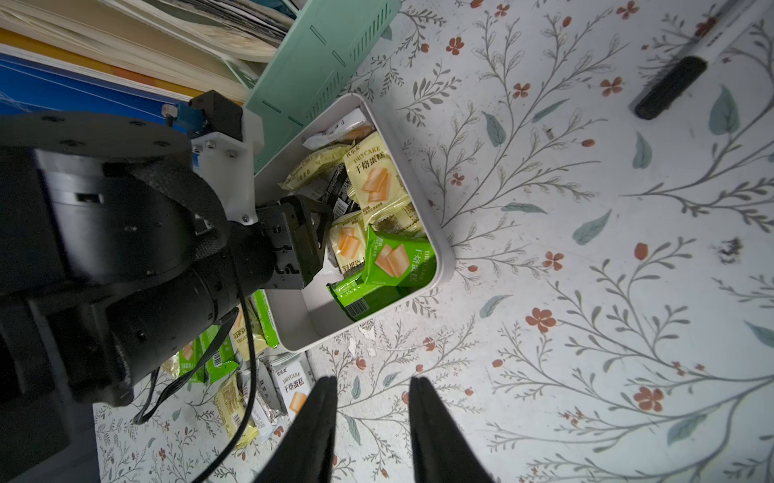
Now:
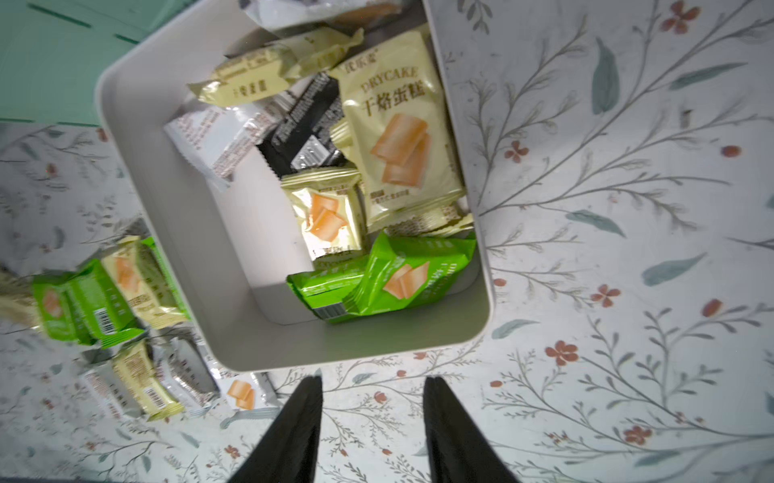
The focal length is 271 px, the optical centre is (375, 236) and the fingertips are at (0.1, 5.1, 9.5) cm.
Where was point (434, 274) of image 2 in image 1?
[415, 259]
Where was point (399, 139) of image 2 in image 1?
[375, 179]
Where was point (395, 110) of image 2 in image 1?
[371, 167]
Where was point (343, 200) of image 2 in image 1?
[356, 227]
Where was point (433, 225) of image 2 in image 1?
[405, 225]
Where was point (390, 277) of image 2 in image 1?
[378, 254]
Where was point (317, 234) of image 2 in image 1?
[344, 254]
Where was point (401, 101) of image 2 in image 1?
[374, 162]
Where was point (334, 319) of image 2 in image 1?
[359, 316]
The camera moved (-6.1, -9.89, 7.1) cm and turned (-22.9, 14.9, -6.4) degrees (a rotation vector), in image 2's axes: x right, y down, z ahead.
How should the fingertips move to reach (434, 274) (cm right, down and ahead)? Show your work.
Match in image 1: (415, 259)
Lens distortion: small
Without the rotation = (415, 259) rotated by (22.9, -14.9, 6.4) degrees = (347, 148)
Parallax in y = 148 - 274 = -126 px
Pixels from centre = 148 - 236 = -88 px
Depth = (focal length · move down - pixels from centre · move ahead) / parallax = (271 · (-9.89) - (-88) · 7.1) / (-126) = (-2680.19 - (-624.8)) / (-126) = -2055.39 / (-126) = 16.3 cm
Right of the camera ≈ 3.6 cm
Down from the camera ≈ 2.1 cm
From the fingertips = (right, down, depth) - fingertips = (3.6, 2.1, 16.3) - (0.1, 5.1, 9.5) = (3.5, -3.0, 6.8) cm
Between the fingers? no
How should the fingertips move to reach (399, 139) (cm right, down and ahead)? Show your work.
Match in image 1: (375, 179)
Lens distortion: small
Without the rotation = (375, 179) rotated by (22.9, -14.9, 6.4) degrees = (310, 39)
Parallax in y = 39 - 139 = -100 px
Pixels from centre = 39 - 236 = -197 px
Depth = (focal length · move down - pixels from centre · move ahead) / parallax = (271 · (-9.89) - (-197) · 7.1) / (-100) = (-2680.19 - (-1398.7)) / (-100) = -1281.49 / (-100) = 12.8 cm
Right of the camera ≈ 1.2 cm
Down from the camera ≈ -4.3 cm
From the fingertips = (right, down, depth) - fingertips = (1.2, -4.3, 12.8) - (0.1, 5.1, 9.5) = (1.1, -9.4, 3.3) cm
Between the fingers? no
